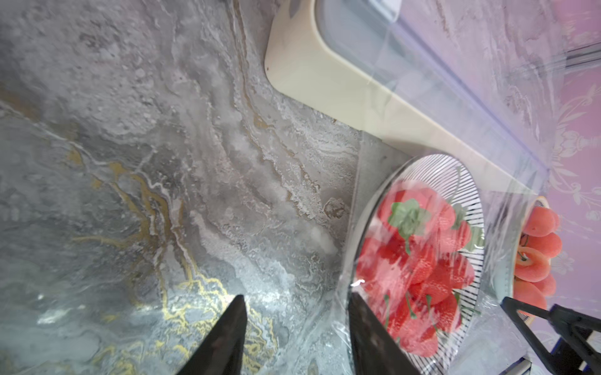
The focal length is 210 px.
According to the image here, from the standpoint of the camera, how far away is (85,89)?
9.5 cm

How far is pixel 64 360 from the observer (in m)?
0.097

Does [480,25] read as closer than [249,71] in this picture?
No

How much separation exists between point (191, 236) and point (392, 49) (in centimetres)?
14.3

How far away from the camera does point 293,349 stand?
160mm

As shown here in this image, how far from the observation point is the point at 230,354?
0.240 ft

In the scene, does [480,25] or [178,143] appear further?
[480,25]

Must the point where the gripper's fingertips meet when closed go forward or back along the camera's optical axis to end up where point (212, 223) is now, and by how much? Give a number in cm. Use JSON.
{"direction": "forward", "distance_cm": 3.1}

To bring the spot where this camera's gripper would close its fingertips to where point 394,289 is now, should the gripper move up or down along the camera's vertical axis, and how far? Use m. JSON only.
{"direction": "down", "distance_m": 0.022}

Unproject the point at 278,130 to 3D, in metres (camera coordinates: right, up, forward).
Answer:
(-0.013, 0.034, 0.144)

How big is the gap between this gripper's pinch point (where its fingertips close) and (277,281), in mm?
58

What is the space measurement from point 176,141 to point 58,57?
0.174 feet

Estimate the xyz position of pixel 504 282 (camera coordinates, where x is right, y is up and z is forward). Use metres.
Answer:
(0.312, -0.140, 0.317)

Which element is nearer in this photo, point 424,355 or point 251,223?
point 251,223

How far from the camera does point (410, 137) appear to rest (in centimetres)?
16.4

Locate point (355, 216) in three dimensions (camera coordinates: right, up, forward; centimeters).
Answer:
(4.9, -2.6, 18.3)

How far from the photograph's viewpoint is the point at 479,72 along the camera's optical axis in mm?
287

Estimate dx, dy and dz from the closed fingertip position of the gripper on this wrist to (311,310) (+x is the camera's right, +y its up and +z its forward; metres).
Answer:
(0.011, -0.043, 0.071)

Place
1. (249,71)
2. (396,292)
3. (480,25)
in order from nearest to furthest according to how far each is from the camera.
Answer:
(249,71)
(396,292)
(480,25)

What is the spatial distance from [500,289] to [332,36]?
17.24 inches

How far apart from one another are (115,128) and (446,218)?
9.21 inches

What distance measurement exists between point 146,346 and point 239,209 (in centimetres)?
8.3

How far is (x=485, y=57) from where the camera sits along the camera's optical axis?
0.962 feet

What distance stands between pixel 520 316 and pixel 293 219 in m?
0.330

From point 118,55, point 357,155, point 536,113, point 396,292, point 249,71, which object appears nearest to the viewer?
point 118,55

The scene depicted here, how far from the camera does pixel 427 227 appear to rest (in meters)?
0.165

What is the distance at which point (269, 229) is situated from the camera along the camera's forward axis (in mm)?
145
